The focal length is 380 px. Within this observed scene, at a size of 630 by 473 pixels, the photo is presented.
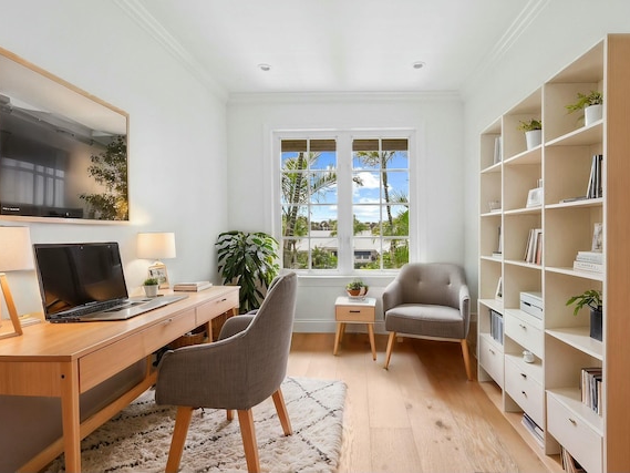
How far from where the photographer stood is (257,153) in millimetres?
4193

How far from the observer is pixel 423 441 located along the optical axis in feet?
6.81

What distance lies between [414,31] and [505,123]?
98cm

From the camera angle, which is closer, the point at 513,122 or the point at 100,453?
the point at 100,453

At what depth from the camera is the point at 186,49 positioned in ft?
10.3

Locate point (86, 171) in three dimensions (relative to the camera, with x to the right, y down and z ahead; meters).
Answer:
(-1.28, -0.37, 2.17)

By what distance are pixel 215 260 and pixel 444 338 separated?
90.3 inches

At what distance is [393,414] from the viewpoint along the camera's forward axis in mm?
2387

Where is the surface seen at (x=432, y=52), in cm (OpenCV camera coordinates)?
(97, -152, 313)

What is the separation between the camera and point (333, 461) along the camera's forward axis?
1872mm

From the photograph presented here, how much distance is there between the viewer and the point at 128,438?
2.09 m

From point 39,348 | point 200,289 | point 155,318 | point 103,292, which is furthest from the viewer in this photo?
point 200,289

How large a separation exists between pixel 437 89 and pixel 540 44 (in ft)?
4.91

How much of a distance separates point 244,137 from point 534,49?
2.81 m

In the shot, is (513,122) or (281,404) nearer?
(281,404)

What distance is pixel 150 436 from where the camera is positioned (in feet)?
6.90

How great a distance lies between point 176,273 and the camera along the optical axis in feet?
10.3

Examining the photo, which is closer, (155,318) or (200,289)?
(155,318)

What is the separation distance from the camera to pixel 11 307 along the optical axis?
1.47 metres

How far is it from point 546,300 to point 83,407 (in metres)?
2.56

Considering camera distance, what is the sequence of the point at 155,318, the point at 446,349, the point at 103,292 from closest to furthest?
1. the point at 155,318
2. the point at 103,292
3. the point at 446,349

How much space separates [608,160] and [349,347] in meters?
2.78

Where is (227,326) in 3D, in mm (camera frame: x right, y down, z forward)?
(-508, 522, 2236)
